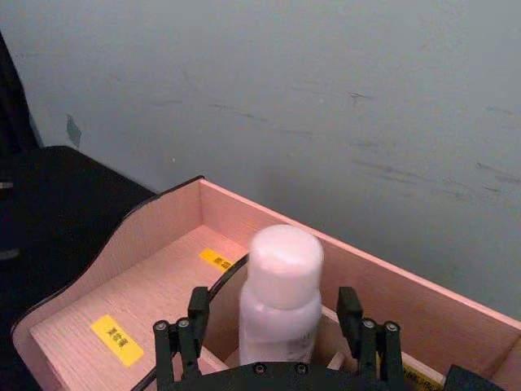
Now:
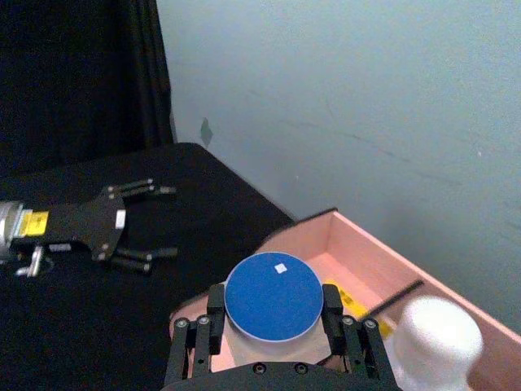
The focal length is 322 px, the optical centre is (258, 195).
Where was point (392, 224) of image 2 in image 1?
[267, 187]
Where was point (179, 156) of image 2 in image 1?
[43, 161]
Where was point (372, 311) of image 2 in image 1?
[237, 262]
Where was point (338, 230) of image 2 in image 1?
[207, 197]
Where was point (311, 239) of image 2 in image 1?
[181, 212]
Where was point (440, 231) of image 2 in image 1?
[306, 184]
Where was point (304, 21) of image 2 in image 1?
out of view
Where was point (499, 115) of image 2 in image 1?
[330, 61]
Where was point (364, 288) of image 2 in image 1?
[241, 250]
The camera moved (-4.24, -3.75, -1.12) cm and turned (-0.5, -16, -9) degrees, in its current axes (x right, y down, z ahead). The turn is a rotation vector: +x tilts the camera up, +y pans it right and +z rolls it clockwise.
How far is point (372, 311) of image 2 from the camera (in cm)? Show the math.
In image 1: (237, 262)
Lens distortion: small
Corrected for the turn = (237, 262) rotated by (0.5, 16, 9) degrees = (317, 263)
Disparity in x = 317 - 372 = -55 px
Pixels from centre = 317 - 258 = 59 px
Depth = (focal length × move right - pixels from centre × move ahead) / disparity = (322 × (-4.24) - 59 × (-1.12)) / (-55) = (-1365.28 - (-66.08)) / (-55) = -1299.2 / (-55) = 23.6 cm
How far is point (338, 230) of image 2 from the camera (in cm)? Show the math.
In image 1: (207, 197)
Lens distortion: small
Corrected for the turn = (207, 197) rotated by (0.5, 16, 9) degrees = (298, 193)
Disparity in x = 298 - 338 = -40 px
Pixels from centre = 298 - 258 = 40 px
Depth = (focal length × move right - pixels from centre × move ahead) / disparity = (322 × (-4.24) - 40 × (-1.12)) / (-40) = (-1365.28 - (-44.8)) / (-40) = -1320.48 / (-40) = 33.0 cm
